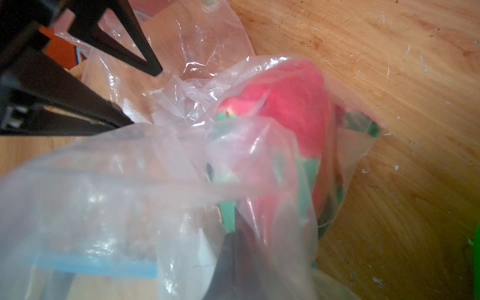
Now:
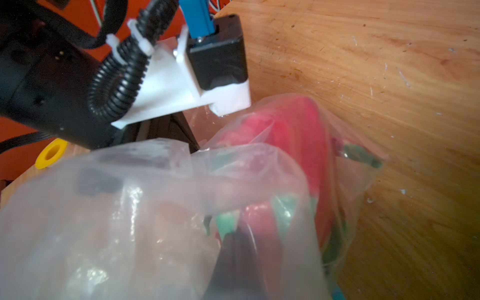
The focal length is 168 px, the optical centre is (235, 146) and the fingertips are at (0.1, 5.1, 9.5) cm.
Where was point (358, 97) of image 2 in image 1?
[374, 75]
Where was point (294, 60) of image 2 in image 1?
[316, 27]
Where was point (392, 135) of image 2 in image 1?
[398, 116]
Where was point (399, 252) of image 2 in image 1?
[380, 216]
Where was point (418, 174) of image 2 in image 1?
[414, 154]
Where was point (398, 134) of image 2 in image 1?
[405, 116]
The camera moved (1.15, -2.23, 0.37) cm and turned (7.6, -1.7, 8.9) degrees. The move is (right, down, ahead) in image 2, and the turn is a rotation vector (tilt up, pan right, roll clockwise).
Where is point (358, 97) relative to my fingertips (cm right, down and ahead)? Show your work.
Match in image 1: (374, 75)
Lens distortion: small
With the camera's turn undone = (374, 75) rotated by (-7.6, 1.7, -8.9) degrees = (364, 79)
Disparity in y = 79 - 97 = -18 px
Pixels from centre = 79 - 146 = -67 px
Depth = (focal length × move down - pixels from centre × move ahead) / disparity = (168 × (-2.23) - (-67) × 0.37) / (-18) = (-374.64 - (-24.79)) / (-18) = -349.85 / (-18) = 19.4 cm
Right of the camera ≈ 14.3 cm
Down from the camera ≈ -5.3 cm
From the fingertips = (right, down, depth) - fingertips = (14.3, -5.3, 19.4) - (0.1, 5.1, 9.5) = (14.2, -10.4, 9.9) cm
Between the fingers? no
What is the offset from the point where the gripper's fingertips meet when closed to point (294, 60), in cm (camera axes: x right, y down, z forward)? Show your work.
Match in image 1: (316, 27)
Lens distortion: small, but non-square pixels can throw off triangulation
Depth ≈ 26.5 cm
Right of the camera ≈ 9.3 cm
Down from the camera ≈ -12.6 cm
From the fingertips = (right, down, depth) - fingertips = (9.3, -12.6, 26.5) - (0.1, 5.1, 9.5) = (9.2, -17.7, 17.0) cm
Between the fingers? no
